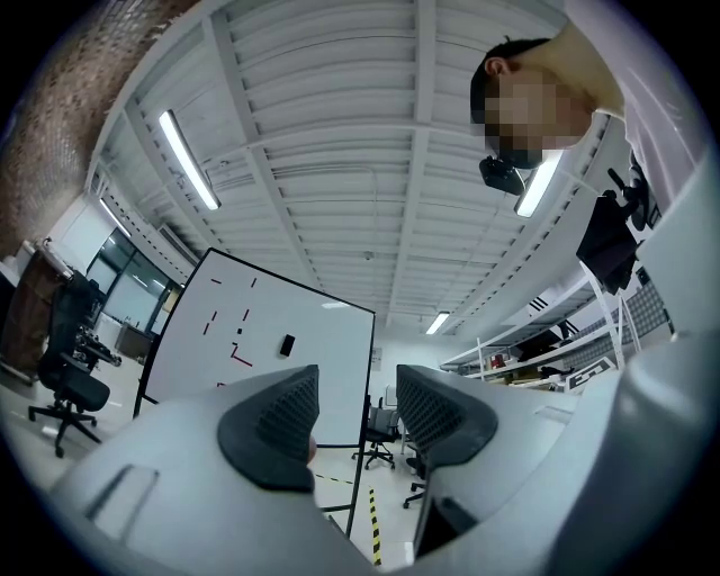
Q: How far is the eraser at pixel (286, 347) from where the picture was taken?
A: It's about 84.7 cm away.
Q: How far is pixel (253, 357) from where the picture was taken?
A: It's about 75.5 cm away.
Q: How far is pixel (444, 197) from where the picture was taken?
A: It's about 161.0 cm away.
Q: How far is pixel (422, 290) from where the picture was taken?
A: It's about 325.9 cm away.
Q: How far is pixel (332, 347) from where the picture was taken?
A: It's about 99.7 cm away.
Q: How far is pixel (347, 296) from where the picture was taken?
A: It's about 385.7 cm away.
